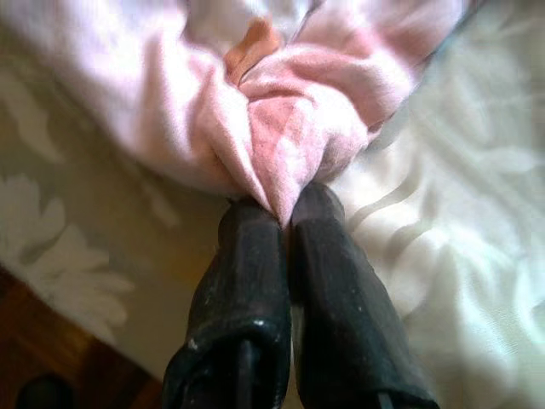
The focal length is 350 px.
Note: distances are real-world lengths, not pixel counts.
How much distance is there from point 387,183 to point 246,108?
47mm

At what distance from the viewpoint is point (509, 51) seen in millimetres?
119

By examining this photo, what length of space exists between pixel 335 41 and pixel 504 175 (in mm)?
73

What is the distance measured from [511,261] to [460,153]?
0.120 ft

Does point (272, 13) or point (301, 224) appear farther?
point (272, 13)

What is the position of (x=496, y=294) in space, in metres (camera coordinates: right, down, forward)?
(0.063, 0.026, 0.094)

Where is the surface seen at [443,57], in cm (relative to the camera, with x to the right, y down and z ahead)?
(5.6, -4.7, 10.9)

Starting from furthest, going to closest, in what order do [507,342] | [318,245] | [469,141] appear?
[469,141], [507,342], [318,245]

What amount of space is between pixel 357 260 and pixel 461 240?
51mm

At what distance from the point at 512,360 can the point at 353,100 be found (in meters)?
0.080

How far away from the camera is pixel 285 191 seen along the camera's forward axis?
7.9 centimetres

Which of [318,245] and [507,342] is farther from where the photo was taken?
[507,342]

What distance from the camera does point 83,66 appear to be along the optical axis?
0.088 meters

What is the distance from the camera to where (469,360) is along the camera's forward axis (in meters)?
0.084

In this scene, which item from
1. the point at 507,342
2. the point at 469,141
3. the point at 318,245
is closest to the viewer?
the point at 318,245

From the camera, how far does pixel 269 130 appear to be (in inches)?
3.31

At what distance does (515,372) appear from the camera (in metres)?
0.084

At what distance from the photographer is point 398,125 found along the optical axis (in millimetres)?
104

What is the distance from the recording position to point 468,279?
0.309ft

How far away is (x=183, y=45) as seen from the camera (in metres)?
0.096

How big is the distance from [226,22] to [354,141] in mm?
50

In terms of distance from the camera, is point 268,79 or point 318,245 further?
point 268,79

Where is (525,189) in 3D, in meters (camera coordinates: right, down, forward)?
(0.086, -0.004, 0.113)
